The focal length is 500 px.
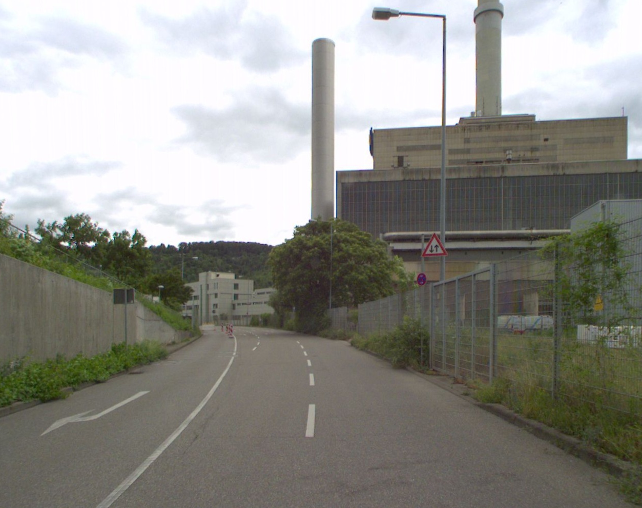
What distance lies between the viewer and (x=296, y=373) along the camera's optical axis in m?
15.0

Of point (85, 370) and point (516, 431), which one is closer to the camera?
point (516, 431)

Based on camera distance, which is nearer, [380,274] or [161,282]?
[380,274]

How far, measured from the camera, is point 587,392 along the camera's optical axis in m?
6.44

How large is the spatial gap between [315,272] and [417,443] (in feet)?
143

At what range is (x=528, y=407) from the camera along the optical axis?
23.7 ft

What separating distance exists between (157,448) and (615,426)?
5.40 m

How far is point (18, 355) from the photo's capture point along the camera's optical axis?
41.1 ft

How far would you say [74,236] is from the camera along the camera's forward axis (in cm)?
3159

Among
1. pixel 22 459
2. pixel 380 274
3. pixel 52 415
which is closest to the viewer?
pixel 22 459

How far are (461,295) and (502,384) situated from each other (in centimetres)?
371

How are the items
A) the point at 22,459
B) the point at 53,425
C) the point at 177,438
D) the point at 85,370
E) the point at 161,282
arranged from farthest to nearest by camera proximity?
the point at 161,282
the point at 85,370
the point at 53,425
the point at 177,438
the point at 22,459

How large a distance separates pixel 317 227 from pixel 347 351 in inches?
1148

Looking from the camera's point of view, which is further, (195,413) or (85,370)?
(85,370)

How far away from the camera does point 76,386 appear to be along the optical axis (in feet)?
40.2

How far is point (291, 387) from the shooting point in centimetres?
1164

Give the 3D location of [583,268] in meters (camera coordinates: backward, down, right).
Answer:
(-6.81, 0.21, 3.60)

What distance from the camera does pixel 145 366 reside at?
19.3 m

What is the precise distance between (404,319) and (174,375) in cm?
811

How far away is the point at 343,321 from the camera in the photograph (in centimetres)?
4078

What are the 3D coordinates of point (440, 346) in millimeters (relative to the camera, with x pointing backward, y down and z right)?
(-14123, 2675, 3483)

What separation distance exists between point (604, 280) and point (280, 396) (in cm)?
658

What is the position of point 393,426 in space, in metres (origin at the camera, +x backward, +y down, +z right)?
(-7.08, 2.52, 1.09)
